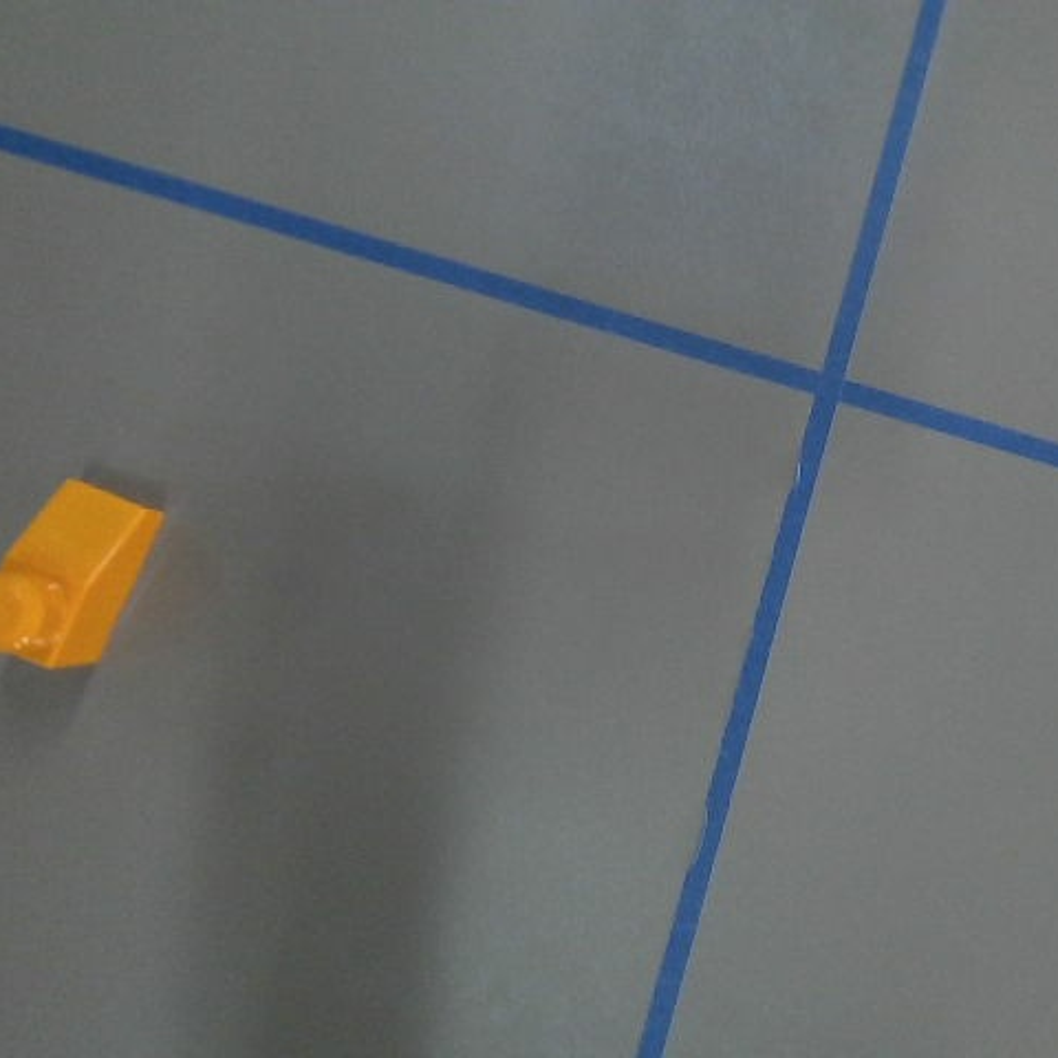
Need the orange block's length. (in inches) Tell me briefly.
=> 2.6 inches end to end.
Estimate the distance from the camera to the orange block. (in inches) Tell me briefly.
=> Looks like 13.9 inches.
